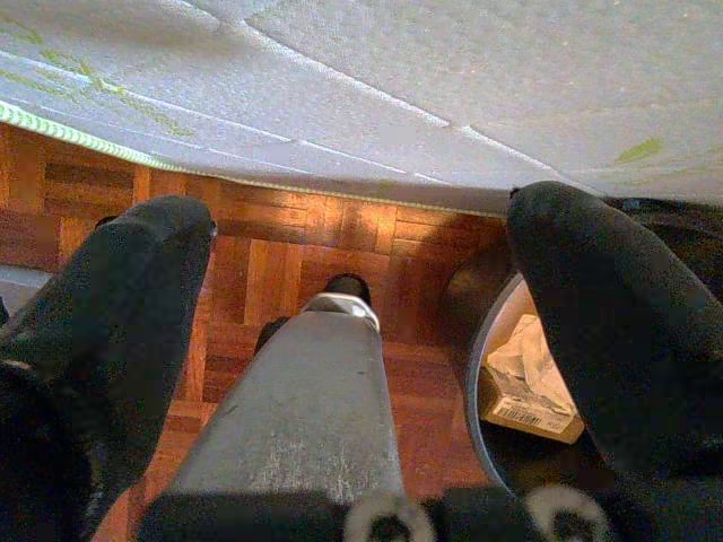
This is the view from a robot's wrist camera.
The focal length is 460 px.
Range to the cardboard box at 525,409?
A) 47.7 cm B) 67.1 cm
A
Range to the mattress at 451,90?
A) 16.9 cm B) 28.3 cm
A
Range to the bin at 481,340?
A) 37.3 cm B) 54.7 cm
A
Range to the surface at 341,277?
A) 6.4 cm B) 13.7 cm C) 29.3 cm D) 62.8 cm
D
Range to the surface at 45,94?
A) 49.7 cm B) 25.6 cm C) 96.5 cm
B
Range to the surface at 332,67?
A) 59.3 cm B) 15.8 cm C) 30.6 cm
B
